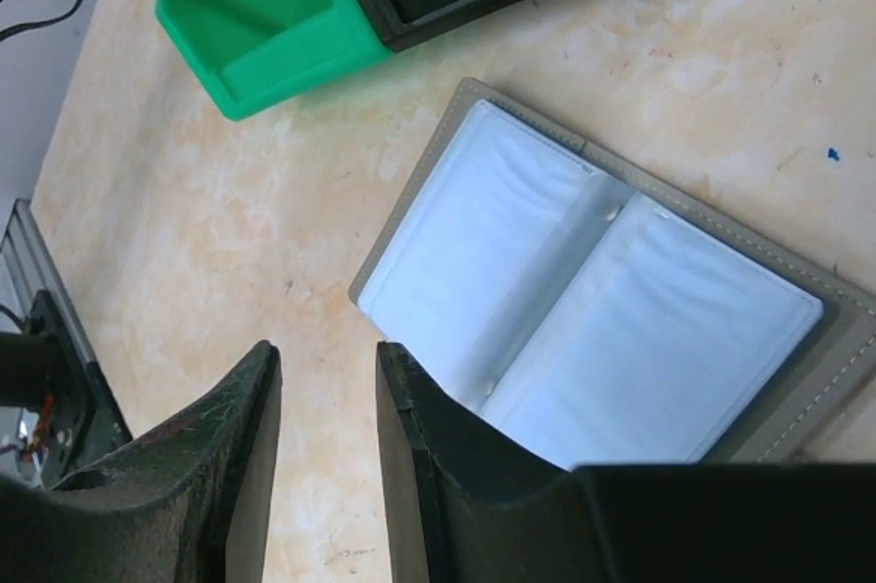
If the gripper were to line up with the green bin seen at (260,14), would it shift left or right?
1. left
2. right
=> 1
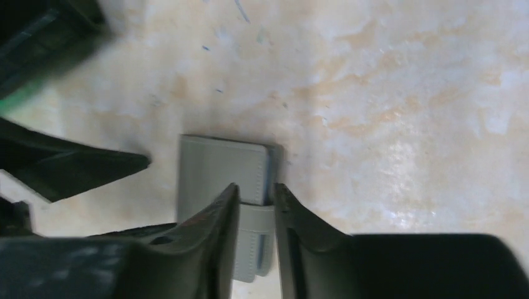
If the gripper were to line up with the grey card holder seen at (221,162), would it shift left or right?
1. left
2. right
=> 1
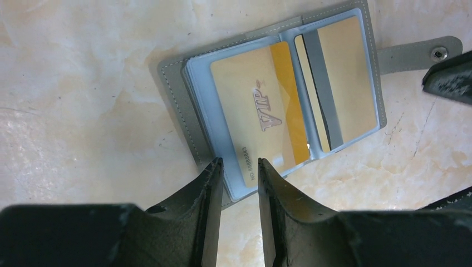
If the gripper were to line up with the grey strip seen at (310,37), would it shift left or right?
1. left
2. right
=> 2
